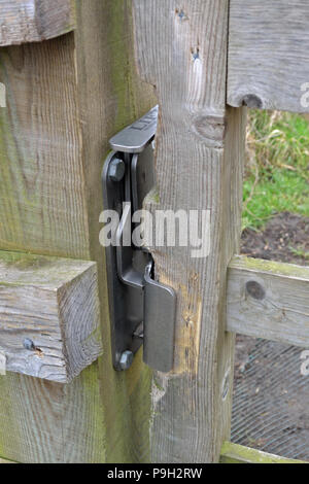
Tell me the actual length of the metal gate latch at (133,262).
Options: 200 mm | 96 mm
200 mm
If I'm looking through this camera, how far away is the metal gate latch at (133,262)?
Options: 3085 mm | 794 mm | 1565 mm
794 mm
